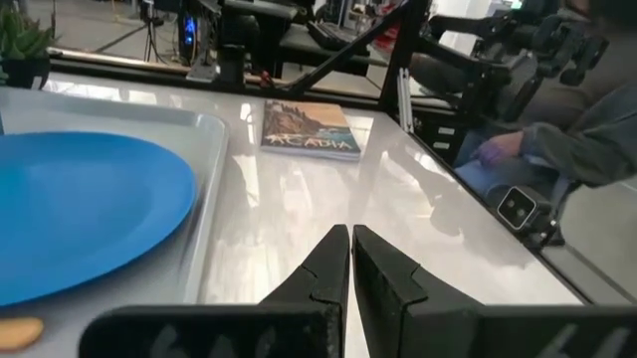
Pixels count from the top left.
For the point at (x=377, y=283) versus the plate at pixel (x=81, y=213), closer to the camera is the point at (x=377, y=283).
The distance separating the plate at pixel (x=81, y=213) and the point at (x=525, y=98) is roughly 0.888 meters.
The image puts the point at (x=144, y=270) at a depth of 0.276 meters.
The z-distance from the camera to the point at (x=525, y=98) is 0.769 meters.
In this photo, of the point at (x=38, y=142) and the point at (x=144, y=298), the one closer to the camera is the point at (x=144, y=298).
